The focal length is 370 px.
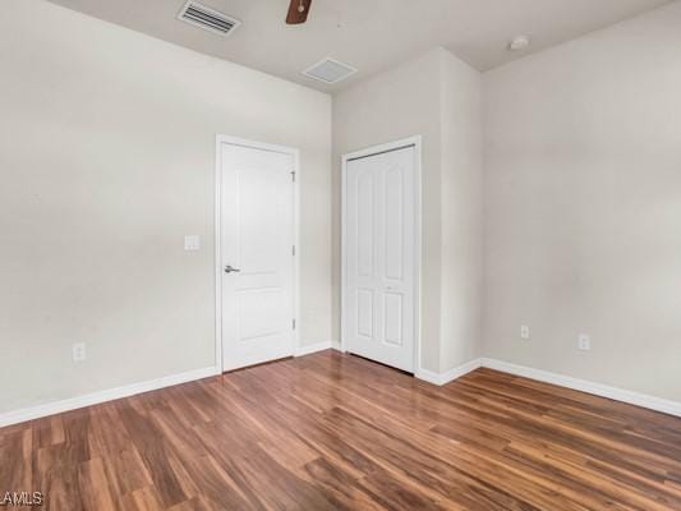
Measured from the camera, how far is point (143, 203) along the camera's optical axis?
119 inches

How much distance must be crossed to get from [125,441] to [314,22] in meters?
3.19

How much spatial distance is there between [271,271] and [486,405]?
7.51 feet

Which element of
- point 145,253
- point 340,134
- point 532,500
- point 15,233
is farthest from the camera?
point 340,134

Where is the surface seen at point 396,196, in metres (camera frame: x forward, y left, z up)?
(3.58, -0.54, 0.57)

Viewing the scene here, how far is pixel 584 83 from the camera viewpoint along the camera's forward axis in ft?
9.84

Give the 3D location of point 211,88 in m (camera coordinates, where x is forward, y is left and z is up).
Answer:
(3.37, 1.17, 1.51)

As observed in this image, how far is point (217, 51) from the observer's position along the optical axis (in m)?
3.28

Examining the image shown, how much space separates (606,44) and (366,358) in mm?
3427

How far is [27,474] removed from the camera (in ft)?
6.51

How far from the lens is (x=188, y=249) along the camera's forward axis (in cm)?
326

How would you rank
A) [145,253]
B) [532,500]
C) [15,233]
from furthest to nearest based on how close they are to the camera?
[145,253]
[15,233]
[532,500]

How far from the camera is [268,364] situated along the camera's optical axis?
372 centimetres

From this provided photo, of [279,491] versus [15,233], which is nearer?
[279,491]

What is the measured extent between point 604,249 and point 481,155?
138 centimetres

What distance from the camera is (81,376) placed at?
9.07ft

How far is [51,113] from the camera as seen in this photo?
2650mm

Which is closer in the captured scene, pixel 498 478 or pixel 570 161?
pixel 498 478

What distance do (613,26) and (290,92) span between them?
2839 millimetres

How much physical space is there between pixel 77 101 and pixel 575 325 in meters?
4.27

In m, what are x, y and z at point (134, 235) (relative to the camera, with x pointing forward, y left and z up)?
(2.98, 1.65, 0.16)

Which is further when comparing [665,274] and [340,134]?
[340,134]

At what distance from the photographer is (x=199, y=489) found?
1852mm
